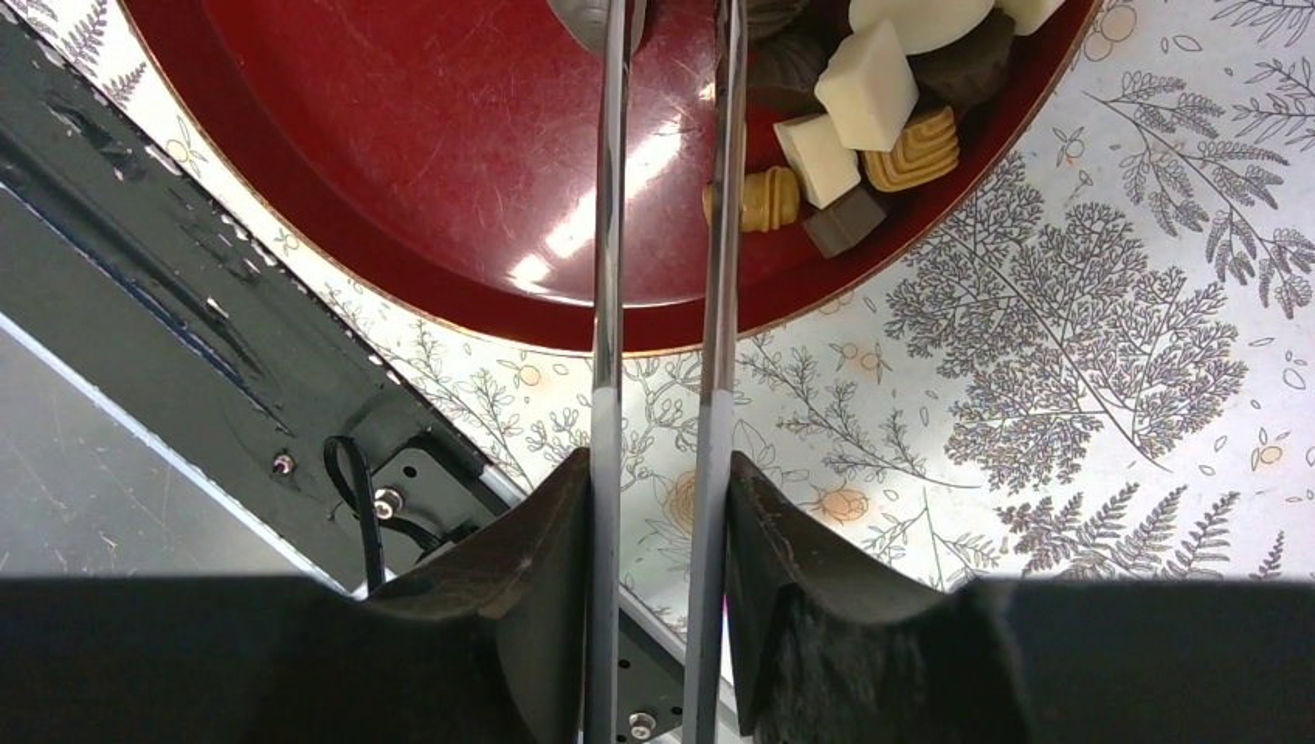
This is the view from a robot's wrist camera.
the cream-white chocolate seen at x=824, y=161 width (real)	16 mm
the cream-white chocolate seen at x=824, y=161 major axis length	26 mm
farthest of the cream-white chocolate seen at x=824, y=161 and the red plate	The red plate
